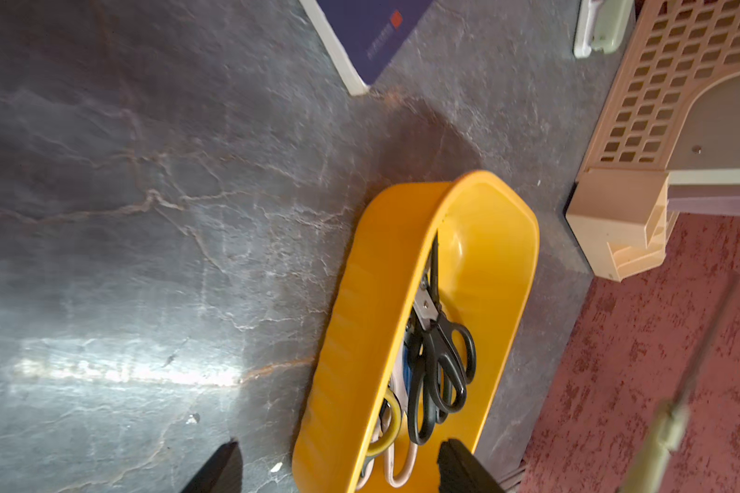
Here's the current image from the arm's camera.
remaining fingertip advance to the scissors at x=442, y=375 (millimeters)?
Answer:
136 mm
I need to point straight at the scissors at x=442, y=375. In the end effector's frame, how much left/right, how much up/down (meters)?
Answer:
right by 0.08 m / down by 0.10 m
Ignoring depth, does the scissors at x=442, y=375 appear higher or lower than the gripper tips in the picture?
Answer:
higher
